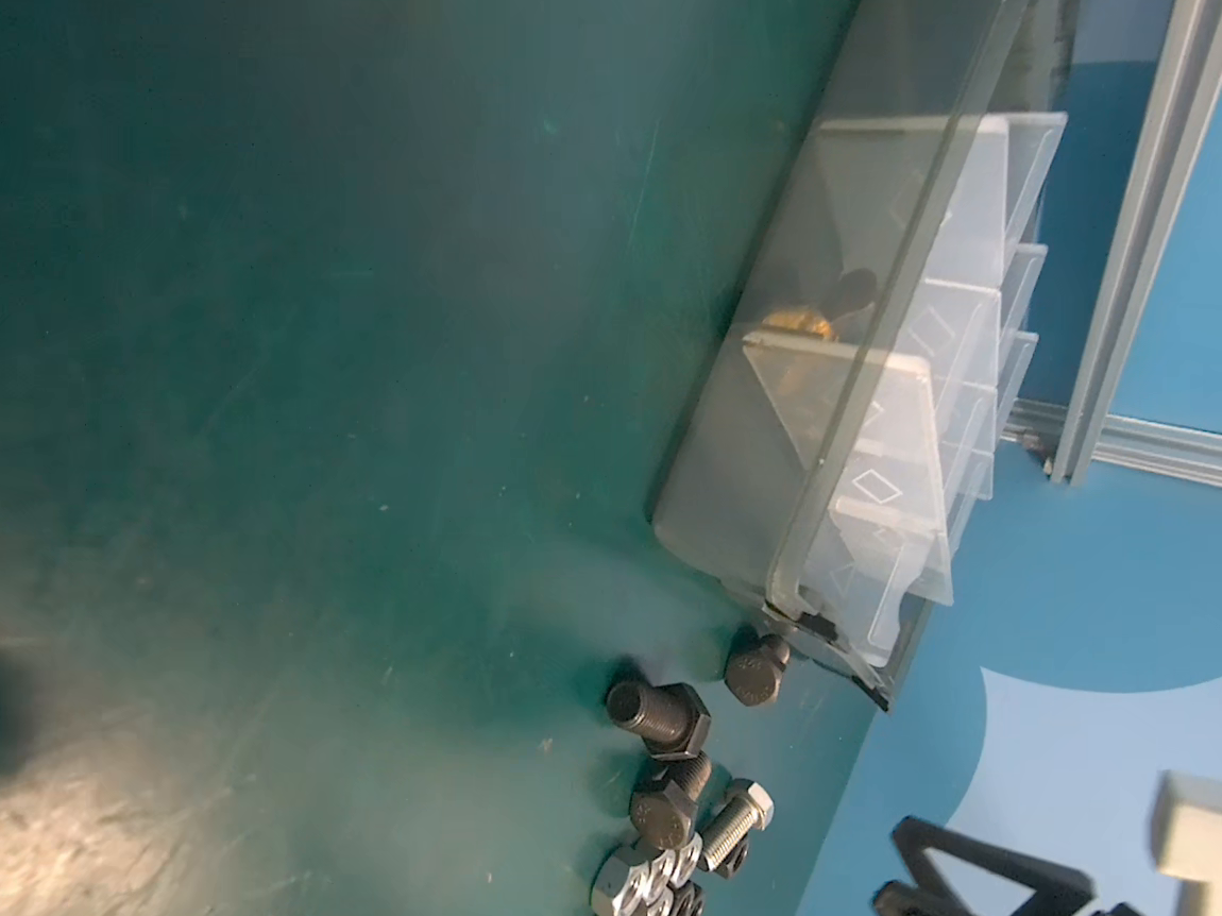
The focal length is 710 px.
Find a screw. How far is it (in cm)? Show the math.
Location: (751, 808)
Endpoints: (711, 870), (760, 786)
Size in the image = sqrt((760 - 711)**2 + (870 - 786)**2) = 97 px
Real size ~ 4.6 cm
Distance from the camera = focal length * real size / size in the image = 710 * 4.6 / 97 = 33.7 cm
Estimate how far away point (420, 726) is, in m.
0.161
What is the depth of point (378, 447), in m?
0.128
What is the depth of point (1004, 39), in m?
0.187
